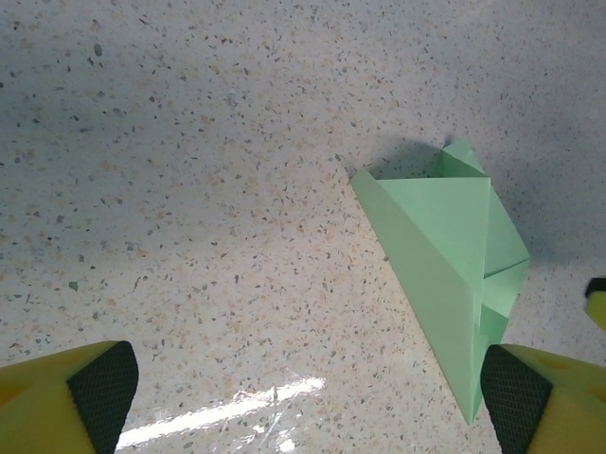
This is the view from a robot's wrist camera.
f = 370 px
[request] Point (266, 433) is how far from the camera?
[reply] 7.8 inches
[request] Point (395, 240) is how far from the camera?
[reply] 9.2 inches
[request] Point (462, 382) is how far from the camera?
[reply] 10.2 inches
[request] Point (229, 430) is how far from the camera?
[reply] 7.4 inches
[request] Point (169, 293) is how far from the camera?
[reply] 6.9 inches
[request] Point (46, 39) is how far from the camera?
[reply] 6.1 inches
